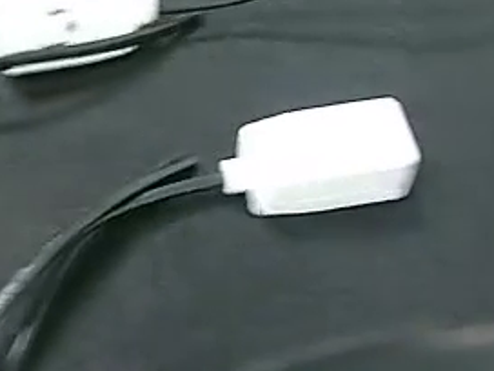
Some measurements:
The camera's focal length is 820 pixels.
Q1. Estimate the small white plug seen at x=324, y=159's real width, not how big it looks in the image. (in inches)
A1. 1.3in

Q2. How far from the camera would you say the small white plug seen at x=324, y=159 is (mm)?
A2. 252mm

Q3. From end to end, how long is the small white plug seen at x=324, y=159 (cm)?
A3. 5.9cm

